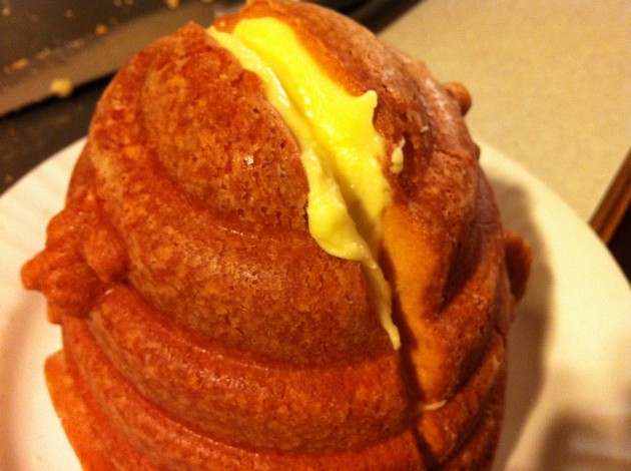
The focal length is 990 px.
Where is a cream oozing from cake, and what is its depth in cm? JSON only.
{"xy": [327, 146], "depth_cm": 30.7}
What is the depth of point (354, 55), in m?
0.323
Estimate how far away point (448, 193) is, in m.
0.324
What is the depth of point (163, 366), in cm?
31.1
